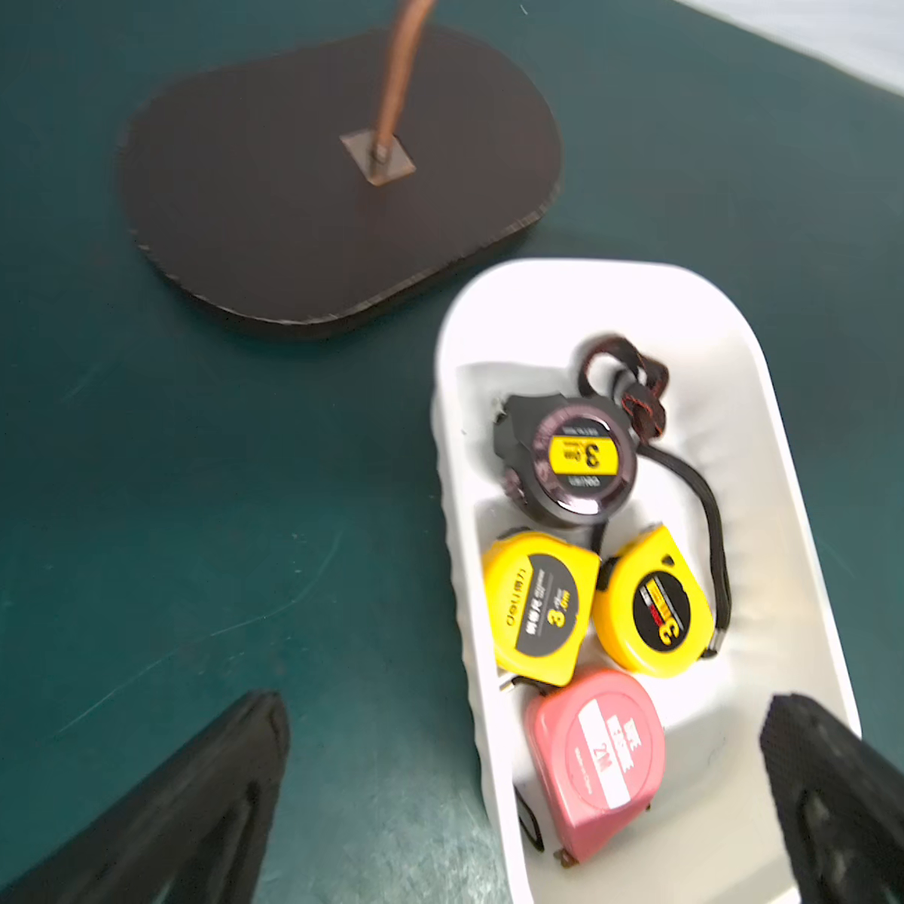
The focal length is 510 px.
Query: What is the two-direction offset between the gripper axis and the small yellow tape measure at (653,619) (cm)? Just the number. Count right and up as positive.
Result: (+5.8, -8.7)
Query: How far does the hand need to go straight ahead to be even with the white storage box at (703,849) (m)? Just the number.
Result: 0.064
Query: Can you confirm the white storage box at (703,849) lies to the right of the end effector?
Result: yes
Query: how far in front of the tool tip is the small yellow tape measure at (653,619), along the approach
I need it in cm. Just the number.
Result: 11.1
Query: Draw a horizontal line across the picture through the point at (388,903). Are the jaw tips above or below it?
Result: above
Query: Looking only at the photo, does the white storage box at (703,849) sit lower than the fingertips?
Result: yes
